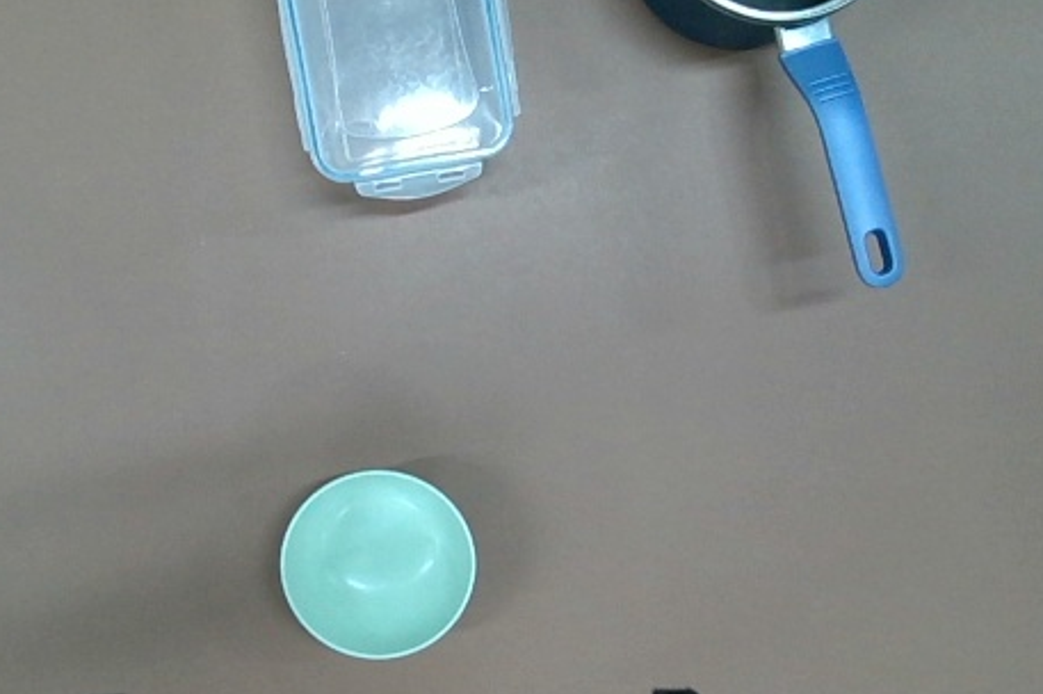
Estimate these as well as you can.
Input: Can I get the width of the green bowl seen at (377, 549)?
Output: around 138 millimetres
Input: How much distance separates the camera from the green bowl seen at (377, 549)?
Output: around 650 millimetres
